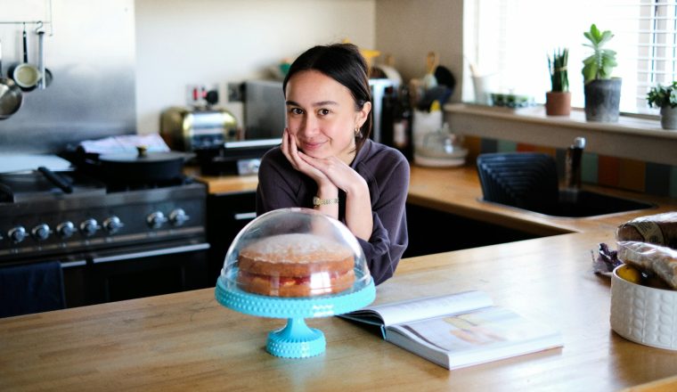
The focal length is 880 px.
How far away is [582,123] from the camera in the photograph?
10.8ft

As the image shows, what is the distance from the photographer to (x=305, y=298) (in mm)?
1382

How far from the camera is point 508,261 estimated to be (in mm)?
2166

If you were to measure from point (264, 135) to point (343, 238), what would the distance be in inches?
105

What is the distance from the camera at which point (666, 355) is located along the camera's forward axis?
1552 millimetres

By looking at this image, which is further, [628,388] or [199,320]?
[199,320]

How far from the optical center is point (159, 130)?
12.9ft

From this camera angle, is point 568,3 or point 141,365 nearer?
point 141,365

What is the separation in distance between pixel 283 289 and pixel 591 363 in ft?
1.81

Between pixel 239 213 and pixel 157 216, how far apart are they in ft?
1.10

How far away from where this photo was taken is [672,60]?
122 inches

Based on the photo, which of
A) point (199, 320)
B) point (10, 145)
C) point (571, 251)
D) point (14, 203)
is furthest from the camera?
point (10, 145)

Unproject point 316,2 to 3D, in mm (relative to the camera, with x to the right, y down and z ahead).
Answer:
(-106, -941, 4266)

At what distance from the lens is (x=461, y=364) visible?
1.47m

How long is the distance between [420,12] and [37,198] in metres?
2.01

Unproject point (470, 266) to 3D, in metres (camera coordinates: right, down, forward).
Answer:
(0.32, 0.17, 2.12)

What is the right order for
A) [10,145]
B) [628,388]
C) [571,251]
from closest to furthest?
1. [628,388]
2. [571,251]
3. [10,145]

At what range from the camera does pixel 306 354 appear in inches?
59.9

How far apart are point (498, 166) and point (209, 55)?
4.98 feet

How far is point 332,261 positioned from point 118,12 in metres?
2.56

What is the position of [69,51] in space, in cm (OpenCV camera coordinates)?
(-109, -59, 356)

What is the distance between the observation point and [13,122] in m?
3.48

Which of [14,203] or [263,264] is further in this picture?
[14,203]
